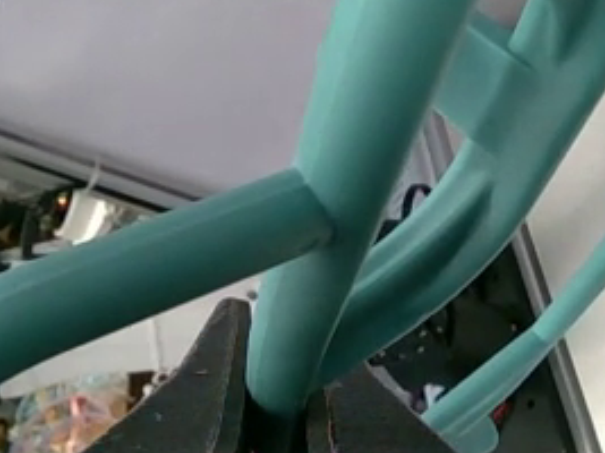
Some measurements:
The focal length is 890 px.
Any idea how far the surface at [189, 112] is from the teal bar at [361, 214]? They're about 75.8 centimeters apart.
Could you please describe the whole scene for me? Smooth teal bars, some of them joined together, fill much of the close-up view, with dark gripper fingers at the bottom edge. Behind them are pale surfaces, a dark area with small items, and some blurry clutter on the left.
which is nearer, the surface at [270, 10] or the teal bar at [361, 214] Going with the teal bar at [361, 214].
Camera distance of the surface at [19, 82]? Approximately 78.8 centimeters.
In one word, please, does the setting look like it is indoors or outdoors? Indoors
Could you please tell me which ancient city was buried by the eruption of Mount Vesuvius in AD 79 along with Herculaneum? Pompeii
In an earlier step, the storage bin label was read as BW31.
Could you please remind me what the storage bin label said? The storage bin label said BW31.
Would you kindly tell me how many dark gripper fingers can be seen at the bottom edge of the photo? Two dark gripper fingers can be seen.
